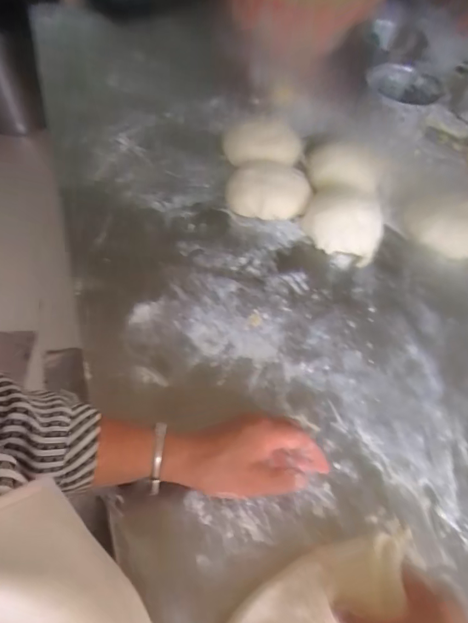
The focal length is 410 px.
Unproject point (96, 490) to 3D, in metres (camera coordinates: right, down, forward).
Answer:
(-0.142, 0.186, 0.426)

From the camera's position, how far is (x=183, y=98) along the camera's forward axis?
0.848 m

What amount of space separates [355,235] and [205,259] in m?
0.230

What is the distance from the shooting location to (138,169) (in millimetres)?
737

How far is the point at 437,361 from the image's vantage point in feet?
1.799

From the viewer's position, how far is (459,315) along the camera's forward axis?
591 mm

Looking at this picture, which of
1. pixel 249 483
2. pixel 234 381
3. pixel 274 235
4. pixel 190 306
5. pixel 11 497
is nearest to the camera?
pixel 11 497

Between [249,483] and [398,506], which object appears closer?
[249,483]

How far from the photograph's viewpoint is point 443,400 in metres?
0.519

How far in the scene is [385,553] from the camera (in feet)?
1.218

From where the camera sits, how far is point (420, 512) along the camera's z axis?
440 millimetres

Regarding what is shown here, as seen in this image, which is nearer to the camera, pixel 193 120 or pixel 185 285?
pixel 185 285

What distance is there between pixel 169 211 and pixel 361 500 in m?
0.496

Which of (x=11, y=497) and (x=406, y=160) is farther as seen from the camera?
(x=406, y=160)

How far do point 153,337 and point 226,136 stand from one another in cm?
41.8

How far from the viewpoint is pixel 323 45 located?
1.039m

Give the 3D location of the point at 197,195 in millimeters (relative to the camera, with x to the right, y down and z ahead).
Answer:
(-63, -200, 709)

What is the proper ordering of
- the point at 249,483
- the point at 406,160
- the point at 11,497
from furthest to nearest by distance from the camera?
1. the point at 406,160
2. the point at 249,483
3. the point at 11,497

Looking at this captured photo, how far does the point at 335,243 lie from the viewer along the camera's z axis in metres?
0.632

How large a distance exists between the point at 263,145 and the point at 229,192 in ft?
0.474

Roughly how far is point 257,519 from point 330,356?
0.725 feet

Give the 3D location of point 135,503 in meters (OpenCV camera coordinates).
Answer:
(-0.103, 0.199, 0.427)

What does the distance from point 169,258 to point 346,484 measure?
1.263ft
